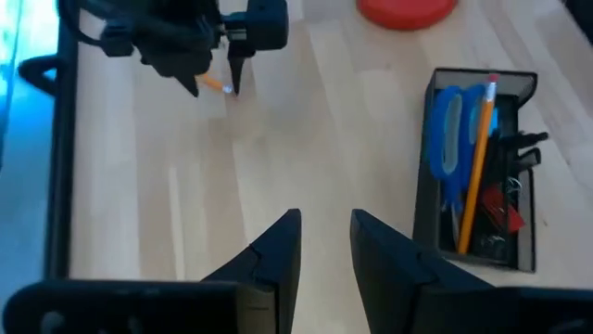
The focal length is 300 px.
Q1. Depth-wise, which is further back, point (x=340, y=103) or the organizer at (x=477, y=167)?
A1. point (x=340, y=103)

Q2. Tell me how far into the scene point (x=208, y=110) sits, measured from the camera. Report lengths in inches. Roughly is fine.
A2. 17

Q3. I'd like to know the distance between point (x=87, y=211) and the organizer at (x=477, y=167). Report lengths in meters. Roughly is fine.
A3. 0.48

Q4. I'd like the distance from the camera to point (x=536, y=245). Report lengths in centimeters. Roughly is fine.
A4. 31

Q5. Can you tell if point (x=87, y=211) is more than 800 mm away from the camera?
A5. nope

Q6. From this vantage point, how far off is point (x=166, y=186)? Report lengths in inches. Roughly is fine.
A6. 16

